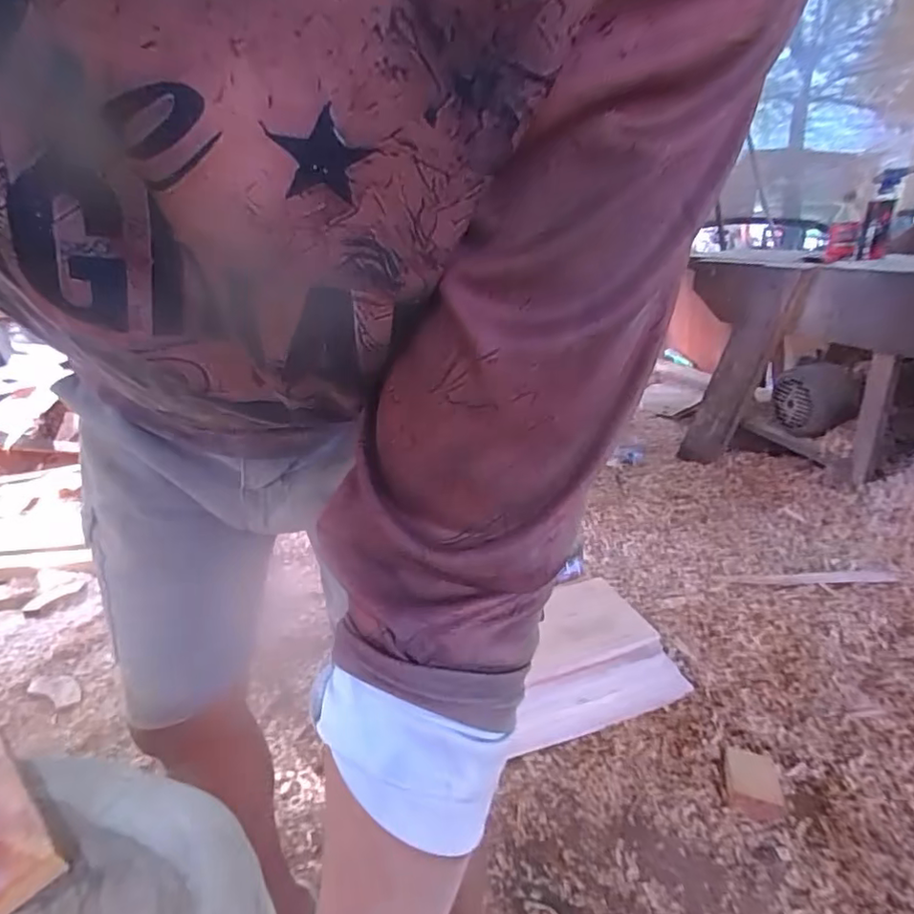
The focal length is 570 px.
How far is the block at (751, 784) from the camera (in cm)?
95.4
